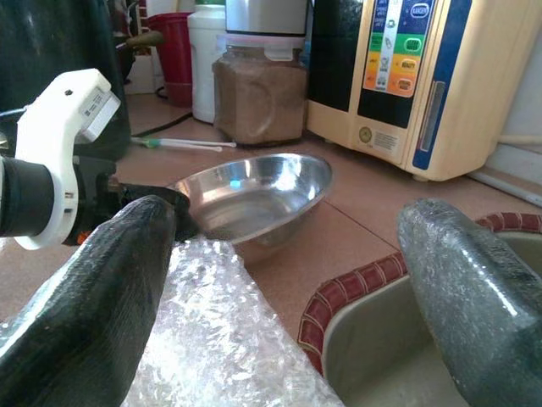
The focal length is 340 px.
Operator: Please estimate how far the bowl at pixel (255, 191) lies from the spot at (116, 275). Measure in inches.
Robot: 10.9 inches
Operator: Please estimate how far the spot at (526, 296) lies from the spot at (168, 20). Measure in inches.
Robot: 27.9 inches
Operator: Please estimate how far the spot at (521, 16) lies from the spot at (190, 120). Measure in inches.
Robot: 19.1 inches
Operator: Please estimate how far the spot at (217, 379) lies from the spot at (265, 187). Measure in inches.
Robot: 9.0 inches
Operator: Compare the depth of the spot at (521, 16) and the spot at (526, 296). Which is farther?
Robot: The spot at (521, 16)
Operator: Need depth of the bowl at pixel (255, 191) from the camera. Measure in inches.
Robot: 13.3 inches
